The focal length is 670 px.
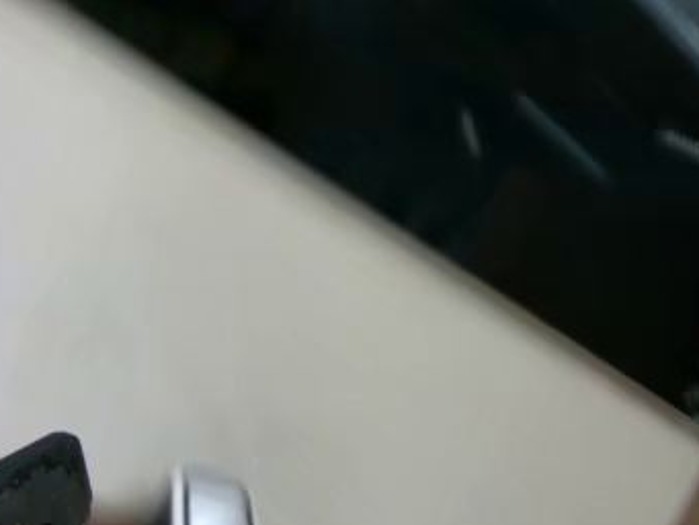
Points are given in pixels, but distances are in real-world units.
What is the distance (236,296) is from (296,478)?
223 millimetres

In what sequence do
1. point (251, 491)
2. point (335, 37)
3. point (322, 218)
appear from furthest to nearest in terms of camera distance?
point (335, 37) > point (251, 491) > point (322, 218)

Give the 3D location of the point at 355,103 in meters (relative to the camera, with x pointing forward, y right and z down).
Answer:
(1.840, 0.020, -0.441)

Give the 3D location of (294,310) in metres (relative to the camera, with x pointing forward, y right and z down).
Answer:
(0.694, -0.055, 0.049)

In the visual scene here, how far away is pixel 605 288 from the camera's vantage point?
6.636 ft

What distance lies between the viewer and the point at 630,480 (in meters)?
0.953

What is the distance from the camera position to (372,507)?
2.596 feet

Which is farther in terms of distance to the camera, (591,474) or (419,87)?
(419,87)

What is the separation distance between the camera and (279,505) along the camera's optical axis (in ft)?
2.443

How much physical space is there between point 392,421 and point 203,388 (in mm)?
223

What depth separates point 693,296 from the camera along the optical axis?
1.937m

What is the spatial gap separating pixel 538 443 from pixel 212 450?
0.425 metres

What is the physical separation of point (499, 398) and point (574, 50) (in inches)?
64.38

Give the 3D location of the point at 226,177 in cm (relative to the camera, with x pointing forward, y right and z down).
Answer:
(63.7, -11.4, -8.1)

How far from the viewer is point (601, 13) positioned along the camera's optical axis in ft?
6.924

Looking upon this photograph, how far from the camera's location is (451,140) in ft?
6.479

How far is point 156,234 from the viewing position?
627 mm

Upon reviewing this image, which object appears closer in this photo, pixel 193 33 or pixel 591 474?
pixel 591 474

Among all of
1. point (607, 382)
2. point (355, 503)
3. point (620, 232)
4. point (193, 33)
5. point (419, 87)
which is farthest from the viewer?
point (620, 232)

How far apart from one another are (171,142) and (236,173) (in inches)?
2.57

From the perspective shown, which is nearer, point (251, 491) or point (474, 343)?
point (251, 491)

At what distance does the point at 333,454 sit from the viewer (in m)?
0.754

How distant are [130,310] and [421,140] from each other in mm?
1423
